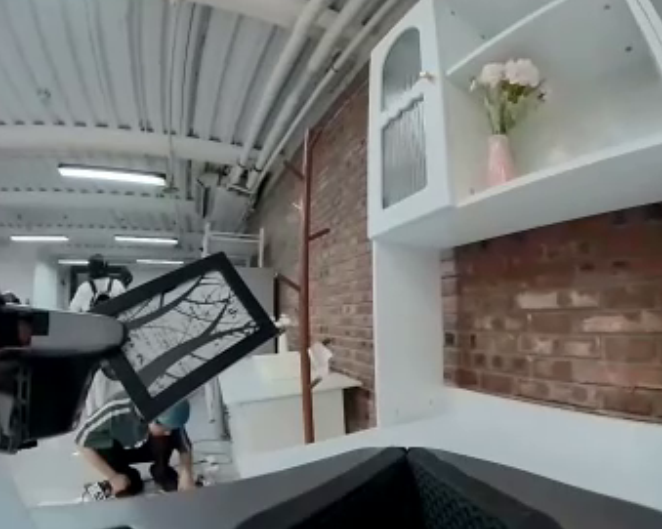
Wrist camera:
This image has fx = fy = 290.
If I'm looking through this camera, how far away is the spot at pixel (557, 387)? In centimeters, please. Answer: ~53.3 centimeters
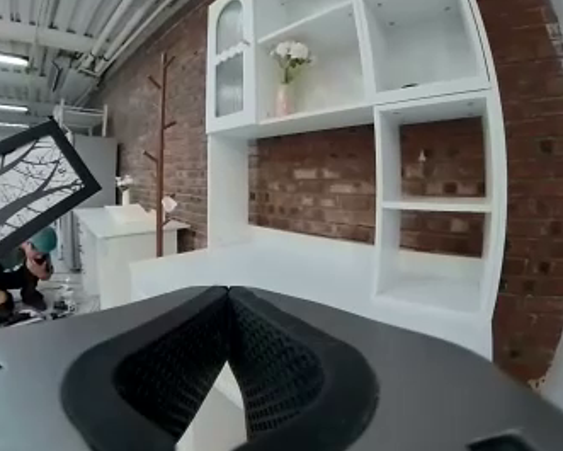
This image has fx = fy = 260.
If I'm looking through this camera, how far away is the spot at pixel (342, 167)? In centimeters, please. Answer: ~102.8 centimeters
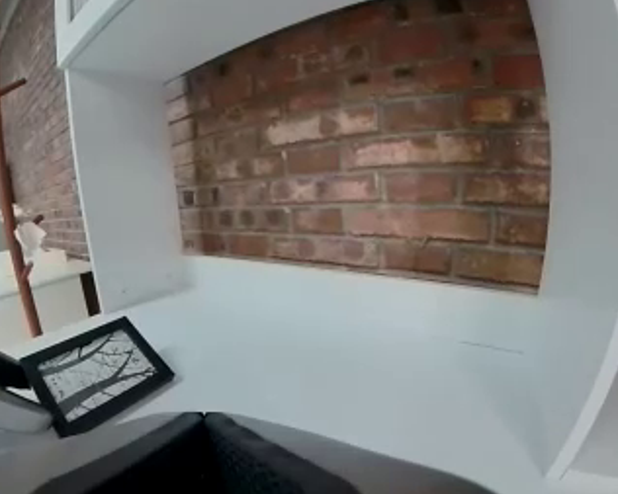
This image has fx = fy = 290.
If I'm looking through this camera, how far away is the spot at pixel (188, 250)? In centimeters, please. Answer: ~76.9 centimeters
